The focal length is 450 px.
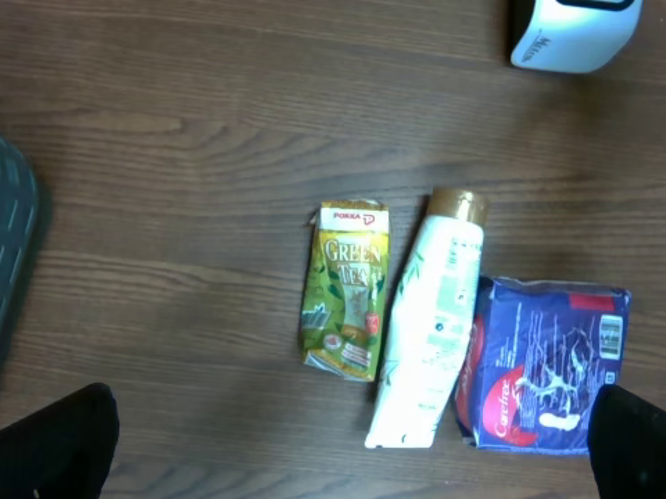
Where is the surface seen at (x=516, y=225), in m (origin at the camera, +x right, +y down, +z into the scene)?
(0.165, -0.022, 0.398)

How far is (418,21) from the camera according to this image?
0.410 m

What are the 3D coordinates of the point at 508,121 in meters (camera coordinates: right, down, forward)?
(0.161, -0.117, 0.407)

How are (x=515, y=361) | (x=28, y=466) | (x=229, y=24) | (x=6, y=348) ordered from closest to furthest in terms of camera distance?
(x=28, y=466) → (x=515, y=361) → (x=6, y=348) → (x=229, y=24)

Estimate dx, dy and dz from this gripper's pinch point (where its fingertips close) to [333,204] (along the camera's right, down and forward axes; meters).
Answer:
(-0.001, -0.068, 0.250)

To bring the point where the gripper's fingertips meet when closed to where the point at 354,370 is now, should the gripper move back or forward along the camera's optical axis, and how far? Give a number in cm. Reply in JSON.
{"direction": "forward", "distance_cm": 23.2}

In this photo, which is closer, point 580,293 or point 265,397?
point 580,293

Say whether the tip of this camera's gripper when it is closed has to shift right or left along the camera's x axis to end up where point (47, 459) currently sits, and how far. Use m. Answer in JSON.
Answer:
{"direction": "left", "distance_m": 0.049}

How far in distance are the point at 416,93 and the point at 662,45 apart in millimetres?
251

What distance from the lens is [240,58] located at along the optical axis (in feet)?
1.302

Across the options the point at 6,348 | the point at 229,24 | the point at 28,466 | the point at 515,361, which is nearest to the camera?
the point at 28,466

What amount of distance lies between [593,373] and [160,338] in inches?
13.33

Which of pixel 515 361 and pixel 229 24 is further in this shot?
pixel 229 24

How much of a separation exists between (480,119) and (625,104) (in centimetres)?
14.4

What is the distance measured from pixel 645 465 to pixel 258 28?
1.374ft

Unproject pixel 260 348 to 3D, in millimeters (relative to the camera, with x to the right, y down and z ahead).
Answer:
(-60, 82, 375)

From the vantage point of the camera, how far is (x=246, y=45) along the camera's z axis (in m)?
0.398

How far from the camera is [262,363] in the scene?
374mm

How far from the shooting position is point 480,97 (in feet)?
1.336

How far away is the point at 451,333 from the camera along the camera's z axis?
0.344 m

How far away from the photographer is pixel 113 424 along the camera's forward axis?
0.319ft

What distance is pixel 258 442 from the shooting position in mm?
369

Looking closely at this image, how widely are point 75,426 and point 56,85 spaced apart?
0.395 m

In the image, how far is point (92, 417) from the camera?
0.088 metres

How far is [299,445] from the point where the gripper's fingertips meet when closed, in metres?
0.305

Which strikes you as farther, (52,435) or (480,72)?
(480,72)

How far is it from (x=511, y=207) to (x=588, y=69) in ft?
0.484
